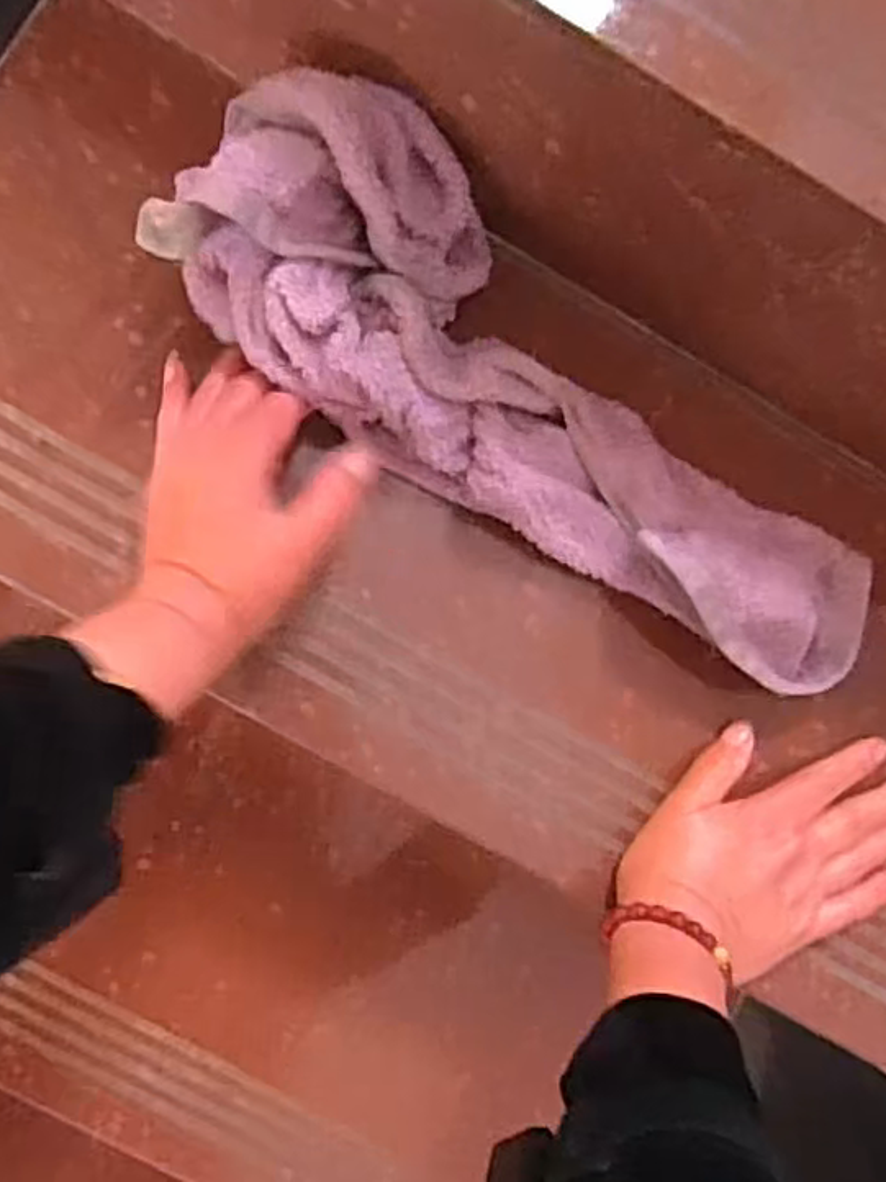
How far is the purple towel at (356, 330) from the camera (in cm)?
43.8
